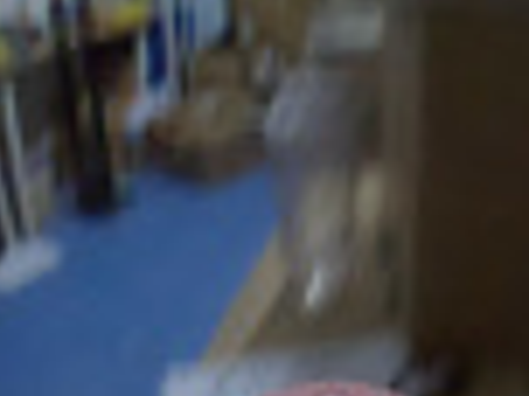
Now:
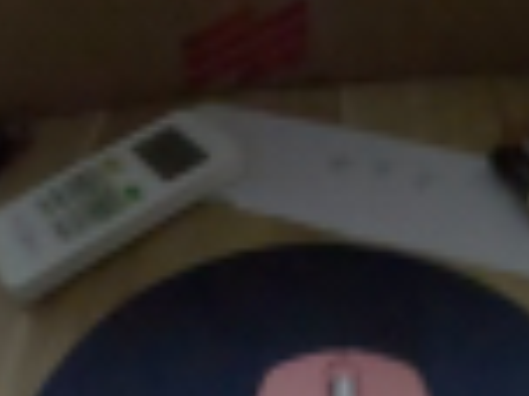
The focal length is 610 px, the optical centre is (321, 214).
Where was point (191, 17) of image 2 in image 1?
out of view
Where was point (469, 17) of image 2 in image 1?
out of view
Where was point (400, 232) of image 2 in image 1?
out of view
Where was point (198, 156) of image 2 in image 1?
out of view
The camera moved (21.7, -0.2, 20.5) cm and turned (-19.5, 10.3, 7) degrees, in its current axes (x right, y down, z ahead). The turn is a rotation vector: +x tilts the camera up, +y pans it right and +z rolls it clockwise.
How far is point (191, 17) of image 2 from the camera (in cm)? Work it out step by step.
In image 1: out of view, so can't triangulate
Depth: about 32.3 cm
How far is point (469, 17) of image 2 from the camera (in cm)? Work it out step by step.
In image 1: out of view, so can't triangulate
Depth: about 34.8 cm
